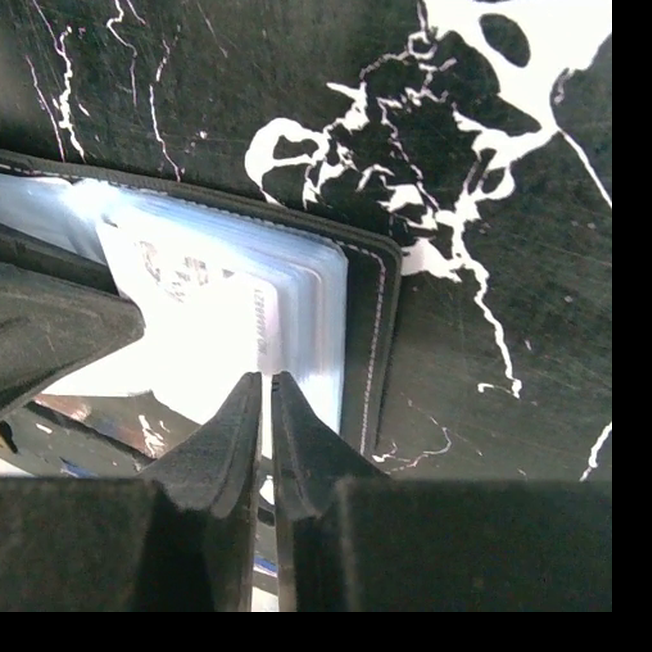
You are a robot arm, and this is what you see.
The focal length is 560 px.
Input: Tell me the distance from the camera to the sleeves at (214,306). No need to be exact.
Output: About 14 centimeters
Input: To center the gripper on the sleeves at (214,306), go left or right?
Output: Left
